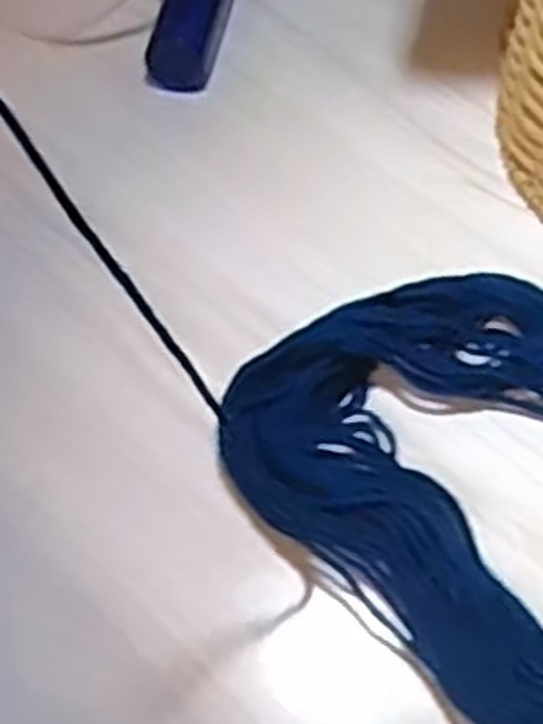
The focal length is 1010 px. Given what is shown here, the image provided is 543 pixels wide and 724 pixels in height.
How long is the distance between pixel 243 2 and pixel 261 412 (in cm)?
25.5

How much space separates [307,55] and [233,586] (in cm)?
27.0

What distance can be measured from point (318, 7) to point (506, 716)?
0.356 metres

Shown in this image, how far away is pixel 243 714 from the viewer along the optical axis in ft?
1.012

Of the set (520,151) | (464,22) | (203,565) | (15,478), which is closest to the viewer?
(203,565)

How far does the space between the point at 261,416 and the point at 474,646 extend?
0.357ft

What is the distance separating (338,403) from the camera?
368mm

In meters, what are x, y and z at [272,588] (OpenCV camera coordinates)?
(0.000, 0.076, 0.331)

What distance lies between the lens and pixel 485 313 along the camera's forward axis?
0.379m

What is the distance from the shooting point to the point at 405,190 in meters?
0.447

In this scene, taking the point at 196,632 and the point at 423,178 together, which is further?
the point at 423,178

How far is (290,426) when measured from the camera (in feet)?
1.160

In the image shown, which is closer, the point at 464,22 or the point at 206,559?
the point at 206,559

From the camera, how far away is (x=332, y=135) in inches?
18.25

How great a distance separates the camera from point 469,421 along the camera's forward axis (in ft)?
1.201

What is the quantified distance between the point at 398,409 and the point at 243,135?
16.1cm

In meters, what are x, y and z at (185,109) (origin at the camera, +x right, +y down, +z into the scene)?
(-0.038, -0.112, 0.475)

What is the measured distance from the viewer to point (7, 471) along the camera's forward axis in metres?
0.380

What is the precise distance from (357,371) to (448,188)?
117 mm

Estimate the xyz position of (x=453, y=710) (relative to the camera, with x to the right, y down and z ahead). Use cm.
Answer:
(5.7, 10.9, 30.2)

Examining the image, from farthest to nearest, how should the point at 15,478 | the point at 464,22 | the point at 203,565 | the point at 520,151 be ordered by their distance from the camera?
the point at 464,22 > the point at 520,151 > the point at 15,478 > the point at 203,565

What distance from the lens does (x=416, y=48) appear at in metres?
0.488
